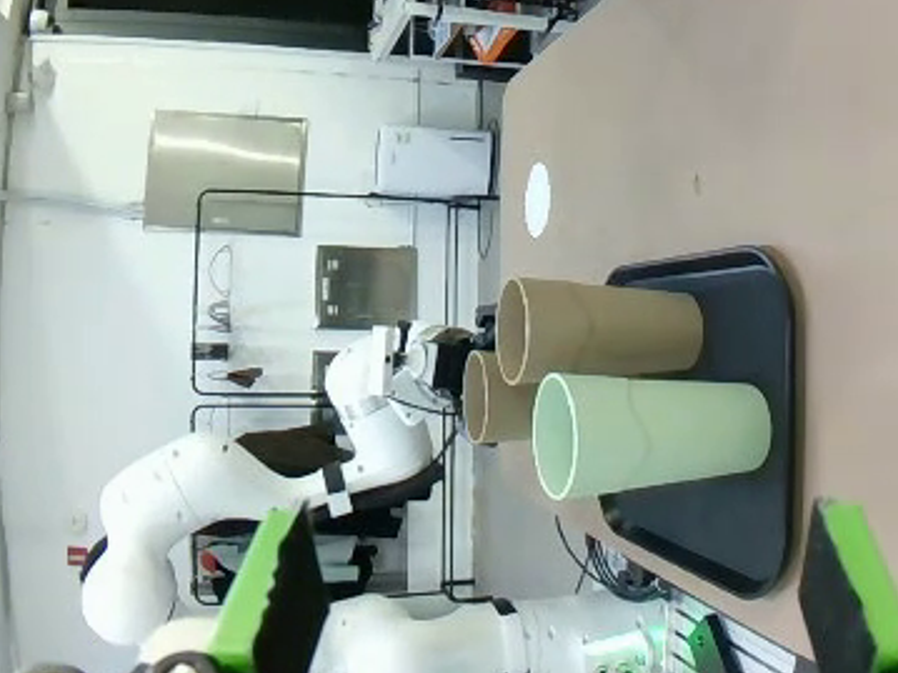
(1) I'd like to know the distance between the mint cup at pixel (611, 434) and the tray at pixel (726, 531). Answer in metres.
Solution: 0.178m
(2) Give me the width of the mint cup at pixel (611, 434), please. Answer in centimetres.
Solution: 7.1cm
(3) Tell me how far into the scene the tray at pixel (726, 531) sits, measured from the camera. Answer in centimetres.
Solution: 68.4cm
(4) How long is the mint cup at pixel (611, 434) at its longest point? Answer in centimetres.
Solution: 17.2cm
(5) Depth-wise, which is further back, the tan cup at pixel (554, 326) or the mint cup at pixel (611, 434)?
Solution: the tan cup
